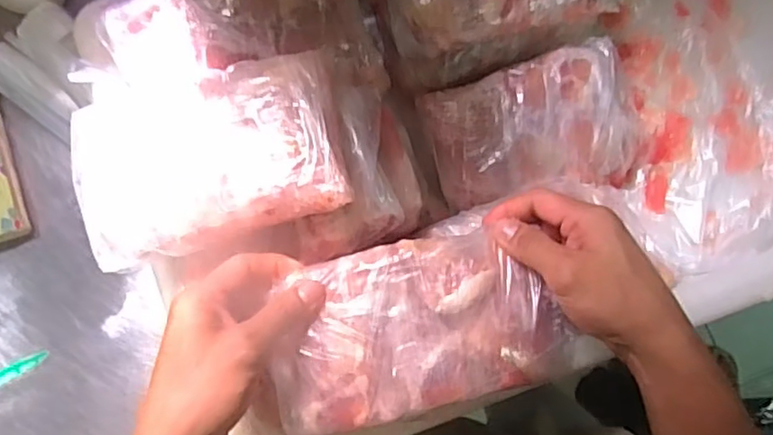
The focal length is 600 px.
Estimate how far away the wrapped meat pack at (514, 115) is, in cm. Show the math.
Edge pixels: (434, 161), (630, 103)
True size ≈ 18.0 cm
Apparent size = √((630 - 434)² + (161 - 103)²) = 204 px
Distance from the camera = focal length × true size / apparent size = 600 × 18.0 / 204 = 52.9 cm
